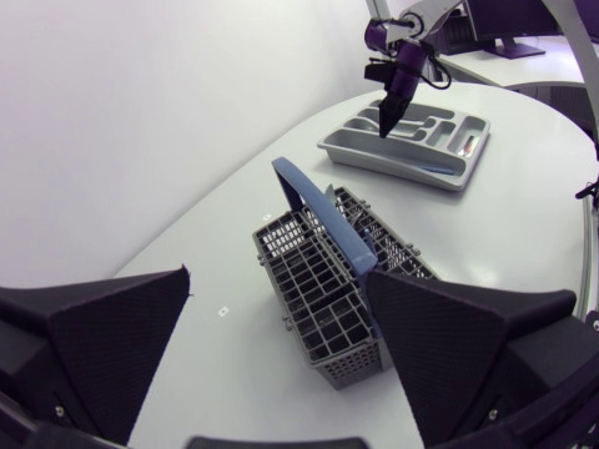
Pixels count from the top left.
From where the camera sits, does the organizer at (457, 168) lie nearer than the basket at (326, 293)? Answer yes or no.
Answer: no
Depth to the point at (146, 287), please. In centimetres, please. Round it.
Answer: The camera is 7 centimetres from the point at (146, 287).
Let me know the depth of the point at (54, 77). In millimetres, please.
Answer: 394 millimetres from the camera.
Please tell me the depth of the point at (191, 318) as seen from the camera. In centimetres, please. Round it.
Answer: Approximately 46 centimetres.
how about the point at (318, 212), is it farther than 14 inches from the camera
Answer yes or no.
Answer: no
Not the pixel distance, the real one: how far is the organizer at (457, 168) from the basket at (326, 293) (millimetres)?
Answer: About 405 millimetres apart.
